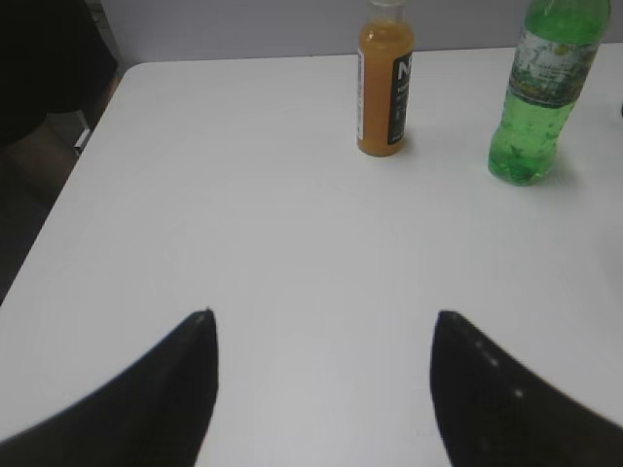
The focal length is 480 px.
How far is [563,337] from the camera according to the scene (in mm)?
356

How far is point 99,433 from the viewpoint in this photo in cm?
6.8

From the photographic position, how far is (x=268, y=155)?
0.501 meters

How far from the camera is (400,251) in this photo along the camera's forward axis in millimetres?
412

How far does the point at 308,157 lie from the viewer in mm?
499

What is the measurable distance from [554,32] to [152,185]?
0.369 metres

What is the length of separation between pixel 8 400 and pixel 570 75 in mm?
465

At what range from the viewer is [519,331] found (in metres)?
0.360

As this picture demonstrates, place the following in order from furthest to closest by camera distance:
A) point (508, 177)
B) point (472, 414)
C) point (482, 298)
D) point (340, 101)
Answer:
point (340, 101), point (508, 177), point (482, 298), point (472, 414)

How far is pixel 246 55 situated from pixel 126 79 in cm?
15.5

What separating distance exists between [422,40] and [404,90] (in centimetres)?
21.9

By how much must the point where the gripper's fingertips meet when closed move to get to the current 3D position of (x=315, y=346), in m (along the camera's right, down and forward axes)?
(-0.001, 0.061, 0.231)

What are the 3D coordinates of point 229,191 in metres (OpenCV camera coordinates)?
(-0.083, -0.028, 0.465)

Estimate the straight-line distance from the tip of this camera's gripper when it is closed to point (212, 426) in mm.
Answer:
229

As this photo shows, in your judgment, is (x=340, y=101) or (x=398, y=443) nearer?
(x=398, y=443)

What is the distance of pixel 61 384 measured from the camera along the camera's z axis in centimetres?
33.3

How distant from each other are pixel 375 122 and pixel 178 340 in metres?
0.400

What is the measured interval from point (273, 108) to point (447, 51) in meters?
0.261

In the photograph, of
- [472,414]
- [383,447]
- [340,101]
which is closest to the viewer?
[472,414]

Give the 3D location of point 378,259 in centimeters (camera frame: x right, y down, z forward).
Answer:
(5.4, 3.3, 40.7)

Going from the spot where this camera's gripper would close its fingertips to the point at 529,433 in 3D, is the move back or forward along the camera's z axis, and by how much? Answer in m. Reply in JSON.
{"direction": "back", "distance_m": 0.049}

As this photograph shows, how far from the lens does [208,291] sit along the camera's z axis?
0.385m

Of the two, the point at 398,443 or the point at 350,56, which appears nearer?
the point at 398,443

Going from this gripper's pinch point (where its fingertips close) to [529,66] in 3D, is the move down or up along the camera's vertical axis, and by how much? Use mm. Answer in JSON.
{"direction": "up", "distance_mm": 153}

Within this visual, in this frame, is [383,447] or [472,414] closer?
[472,414]

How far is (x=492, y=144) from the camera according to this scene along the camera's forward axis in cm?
46.1

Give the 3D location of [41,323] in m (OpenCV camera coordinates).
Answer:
(-0.207, 0.078, 0.366)
